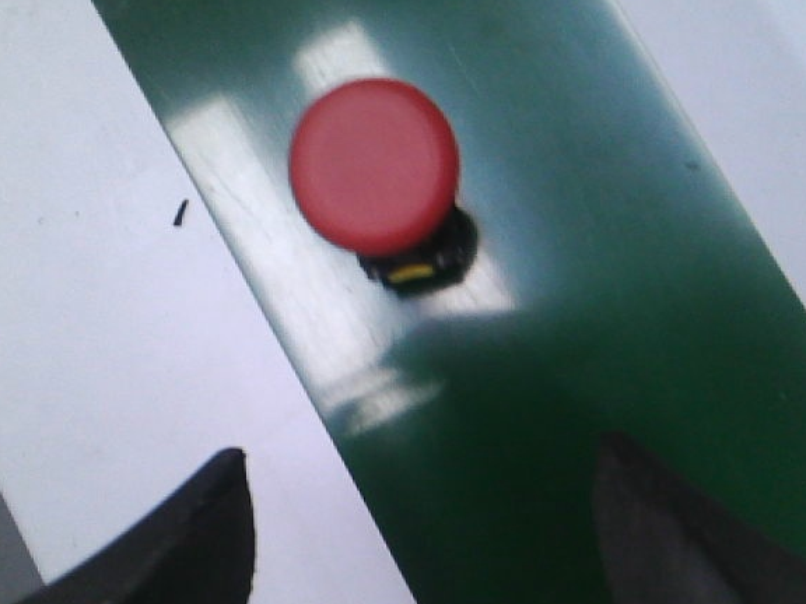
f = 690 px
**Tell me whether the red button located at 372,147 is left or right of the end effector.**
The answer is left.

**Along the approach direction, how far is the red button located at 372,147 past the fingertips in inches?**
Close to 1.9 inches.

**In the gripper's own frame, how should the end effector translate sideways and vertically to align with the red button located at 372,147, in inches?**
It's 0.5 inches to the left and 2.0 inches up in the gripper's frame.

